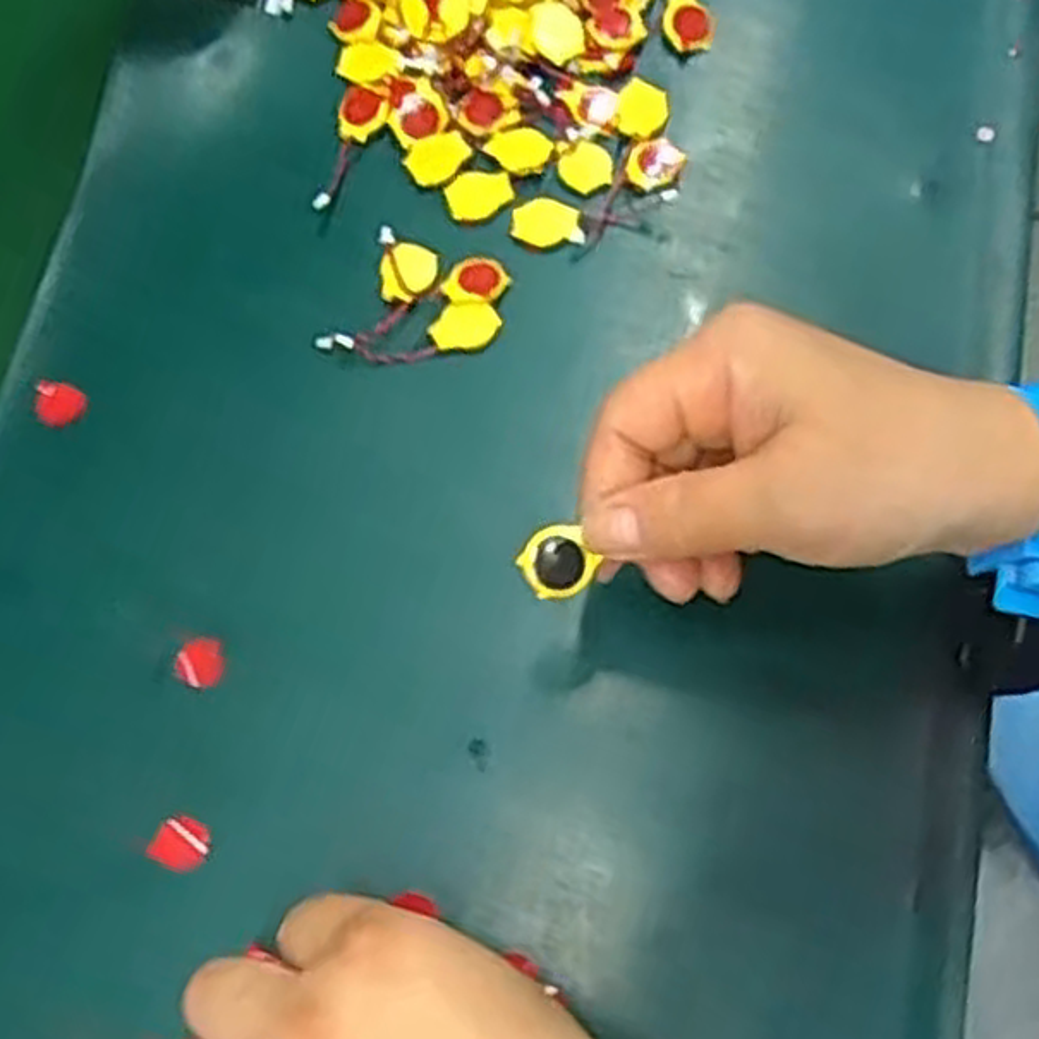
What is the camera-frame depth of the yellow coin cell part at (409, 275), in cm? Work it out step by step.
Edge pixels: (408, 241), (408, 302)
Actual size across the view ≈ 2.2 cm
Size in the image = 302 − 241 = 61 px
Focal length ≈ 1160 px
Distance from the camera = focal length × actual size / size in the image = 1160 × 2.2 / 61 = 41.8 cm
